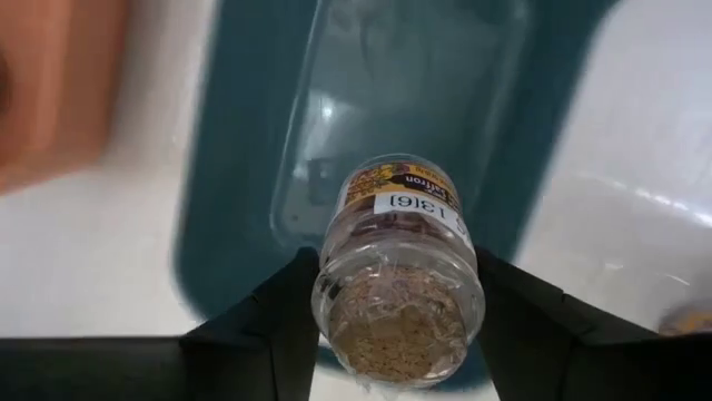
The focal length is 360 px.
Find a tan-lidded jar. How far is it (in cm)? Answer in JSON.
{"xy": [398, 296], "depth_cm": 6.9}
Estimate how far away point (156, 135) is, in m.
0.210
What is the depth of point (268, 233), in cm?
20.1
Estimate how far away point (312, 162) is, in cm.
20.5
